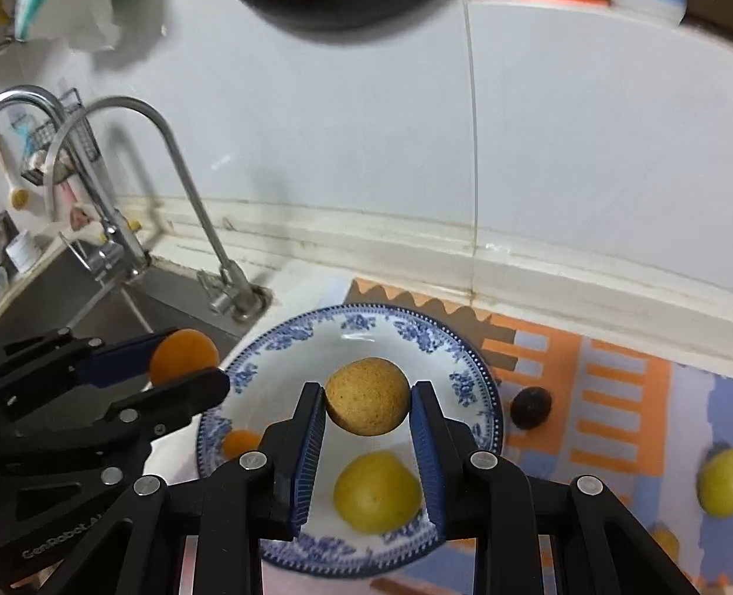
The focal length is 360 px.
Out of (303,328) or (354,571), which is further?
(303,328)

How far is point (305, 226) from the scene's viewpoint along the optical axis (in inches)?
14.62

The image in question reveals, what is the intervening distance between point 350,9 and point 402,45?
4.6 cm

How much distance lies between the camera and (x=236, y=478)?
0.071 meters

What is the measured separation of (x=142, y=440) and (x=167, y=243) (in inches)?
19.32

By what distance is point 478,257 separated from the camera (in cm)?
29.2

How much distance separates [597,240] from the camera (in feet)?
0.773

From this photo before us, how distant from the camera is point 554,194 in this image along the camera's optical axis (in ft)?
0.762

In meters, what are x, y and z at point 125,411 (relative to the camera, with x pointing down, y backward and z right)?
(0.041, -0.103, -0.086)

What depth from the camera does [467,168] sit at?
255mm

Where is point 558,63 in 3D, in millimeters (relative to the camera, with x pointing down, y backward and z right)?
(-146, -167, 120)

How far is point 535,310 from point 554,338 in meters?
0.037

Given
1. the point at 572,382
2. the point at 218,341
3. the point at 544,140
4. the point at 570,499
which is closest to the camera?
the point at 570,499

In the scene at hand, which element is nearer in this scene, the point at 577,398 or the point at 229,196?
the point at 577,398

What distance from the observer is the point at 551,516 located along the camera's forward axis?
6.1 centimetres

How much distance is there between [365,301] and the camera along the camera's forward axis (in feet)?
1.064

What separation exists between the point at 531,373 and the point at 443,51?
239 mm

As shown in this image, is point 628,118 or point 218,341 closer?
point 628,118

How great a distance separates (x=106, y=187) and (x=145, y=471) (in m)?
0.608

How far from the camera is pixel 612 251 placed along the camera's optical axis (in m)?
0.234

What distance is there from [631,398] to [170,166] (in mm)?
587

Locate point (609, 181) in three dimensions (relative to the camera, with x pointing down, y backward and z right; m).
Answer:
(-0.081, -0.202, 0.170)

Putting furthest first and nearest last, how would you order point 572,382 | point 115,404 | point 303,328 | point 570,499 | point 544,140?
point 303,328
point 572,382
point 544,140
point 115,404
point 570,499
